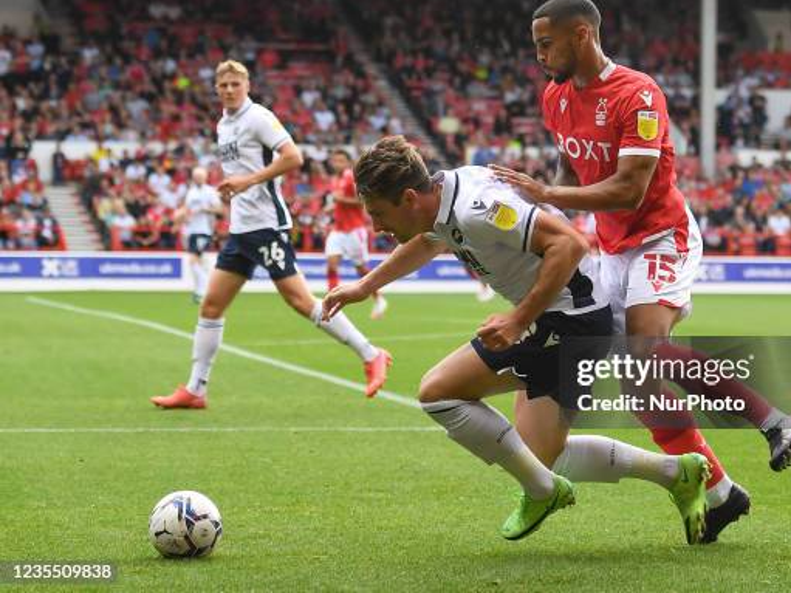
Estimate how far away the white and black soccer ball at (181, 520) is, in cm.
587.1
